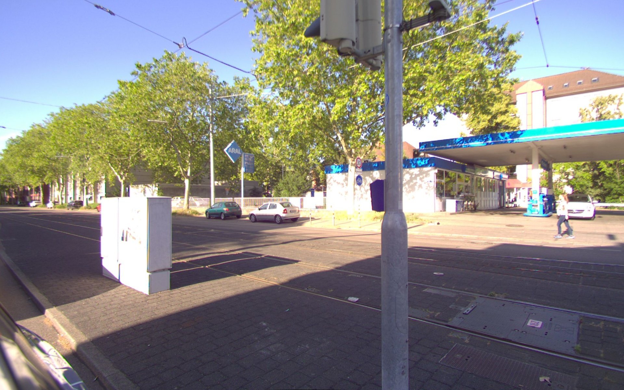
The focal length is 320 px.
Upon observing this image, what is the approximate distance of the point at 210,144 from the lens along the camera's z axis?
33.5 meters

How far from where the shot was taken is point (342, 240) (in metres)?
10.7

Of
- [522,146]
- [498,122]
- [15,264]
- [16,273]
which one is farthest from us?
[498,122]

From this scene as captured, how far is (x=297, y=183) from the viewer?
33.2 meters

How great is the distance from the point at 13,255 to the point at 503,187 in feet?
150

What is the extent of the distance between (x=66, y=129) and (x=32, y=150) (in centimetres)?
2649

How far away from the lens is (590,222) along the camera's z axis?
1698 centimetres

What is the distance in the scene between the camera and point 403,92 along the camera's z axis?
1897 mm

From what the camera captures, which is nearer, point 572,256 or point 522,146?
point 572,256

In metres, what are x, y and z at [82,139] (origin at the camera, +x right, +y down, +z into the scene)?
(-28.88, -6.81, 41.59)

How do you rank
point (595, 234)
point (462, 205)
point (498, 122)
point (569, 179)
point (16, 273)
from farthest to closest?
1. point (498, 122)
2. point (569, 179)
3. point (462, 205)
4. point (595, 234)
5. point (16, 273)

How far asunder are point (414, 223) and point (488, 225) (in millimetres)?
3607

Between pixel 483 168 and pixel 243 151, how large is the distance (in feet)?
82.8

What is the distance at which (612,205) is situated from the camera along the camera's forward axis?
36893 mm

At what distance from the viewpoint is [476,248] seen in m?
8.98

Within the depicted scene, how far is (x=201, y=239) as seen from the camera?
11.2 metres

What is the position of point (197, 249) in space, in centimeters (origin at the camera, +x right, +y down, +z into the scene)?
(-307, 152, 909)

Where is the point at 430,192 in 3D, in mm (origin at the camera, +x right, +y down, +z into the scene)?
(8713, -110, 22870)

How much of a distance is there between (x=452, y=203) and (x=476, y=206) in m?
4.98

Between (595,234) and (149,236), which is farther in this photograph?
(595,234)

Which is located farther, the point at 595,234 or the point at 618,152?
the point at 618,152

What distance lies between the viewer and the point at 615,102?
41.9 meters

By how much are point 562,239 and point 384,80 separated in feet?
44.8
